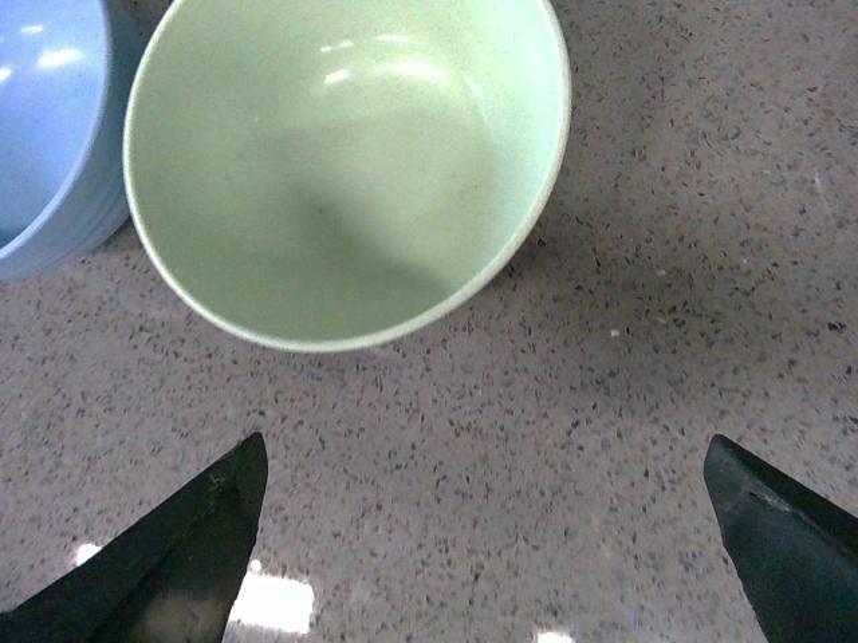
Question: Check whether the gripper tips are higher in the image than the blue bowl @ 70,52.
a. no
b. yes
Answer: a

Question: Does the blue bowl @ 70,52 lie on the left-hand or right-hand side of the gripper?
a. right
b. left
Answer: b

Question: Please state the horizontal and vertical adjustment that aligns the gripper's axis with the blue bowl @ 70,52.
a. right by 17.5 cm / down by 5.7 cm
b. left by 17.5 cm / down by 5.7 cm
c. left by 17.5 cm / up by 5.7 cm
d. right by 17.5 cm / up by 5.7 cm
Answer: c

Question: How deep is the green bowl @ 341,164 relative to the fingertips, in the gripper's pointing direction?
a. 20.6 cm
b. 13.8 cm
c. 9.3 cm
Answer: b

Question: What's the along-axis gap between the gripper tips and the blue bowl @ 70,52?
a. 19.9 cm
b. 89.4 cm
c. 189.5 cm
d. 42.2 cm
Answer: a

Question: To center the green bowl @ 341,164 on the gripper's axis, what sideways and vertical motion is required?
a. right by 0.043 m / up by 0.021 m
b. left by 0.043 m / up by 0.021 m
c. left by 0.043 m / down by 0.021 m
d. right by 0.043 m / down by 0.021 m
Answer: b

